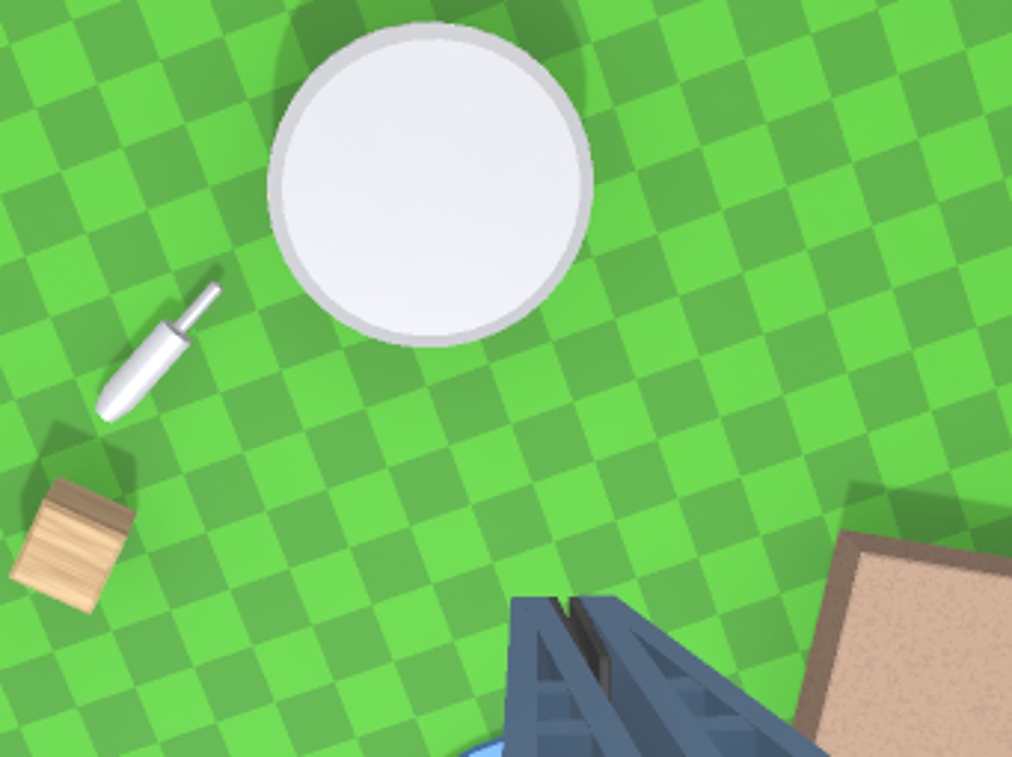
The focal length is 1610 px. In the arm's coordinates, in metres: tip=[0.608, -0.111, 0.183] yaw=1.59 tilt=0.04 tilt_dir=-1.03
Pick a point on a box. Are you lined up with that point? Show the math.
Box: at (974, 687)
Spot straight below the gripper: (421, 234)
Error right in the image ≈ 0.153 m
Error up in the image ≈ -0.132 m
Image right, in the arm's axes = (cos(yaw), sin(yaw)) = (cos(1.59), sin(1.59)) = (-0.019, 1.000)
Image up, in the arm's axes = (-sin(yaw), cos(yaw)) = (-1.000, -0.019)
Move = error right × image right + error up × image up = 0.153 × (-0.019, 1.000) + (-0.132) × (-1.000, -0.019) = (0.129, 0.156) m
Goal = tip + move = (0.608, -0.111) + (0.129, 0.156) = (0.737, 0.045) m
Distance to move = √(0.129² + 0.156²) = 0.202 m
Lined up (within 0.02 m)? 0.202 ≥ 0.02, so no
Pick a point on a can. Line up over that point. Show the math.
Can: at (428, 185)
Spot straight below the gripper: (421, 234)
Error right in the image ≈ 0.002 m
Error up in the image ≈ 0.013 m
Image right, in the arm's axes = (cos(yaw), sin(yaw)) = (cos(1.59), sin(1.59)) = (-0.019, 1.000)
Image up, in the arm's axes = (-sin(yaw), cos(yaw)) = (-1.000, -0.019)
Move = error right × image right + error up × image up = 0.002 × (-0.019, 1.000) + 0.013 × (-1.000, -0.019) = (-0.013, 0.002) m
Goal = tip + move = (0.608, -0.111) + (-0.013, 0.002) = (0.595, -0.109) m
Distance to move = √((-0.013)² + 0.002²) = 0.013 m
Already lined up (within 0.02 m)? 0.013 < 0.02, so yes
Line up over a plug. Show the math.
Plug: at (152, 360)
Spot straight below the gripper: (421, 234)
Error right in the image ≈ -0.075 m
Error up in the image ≈ -0.038 m
Image right, in the arm's axes = (cos(yaw), sin(yaw)) = (cos(1.59), sin(1.59)) = (-0.019, 1.000)
Image up, in the arm's axes = (-sin(yaw), cos(yaw)) = (-1.000, -0.019)
Move = error right × image right + error up × image up = -0.075 × (-0.019, 1.000) + (-0.038) × (-1.000, -0.019) = (0.039, -0.074) m
Goal = tip + move = (0.608, -0.111) + (0.039, -0.074) = (0.647, -0.185) m
Distance to move = √(0.039² + (-0.074)²) = 0.084 m
Already lined up (within 0.02 m)? 0.084 ≥ 0.02, so no
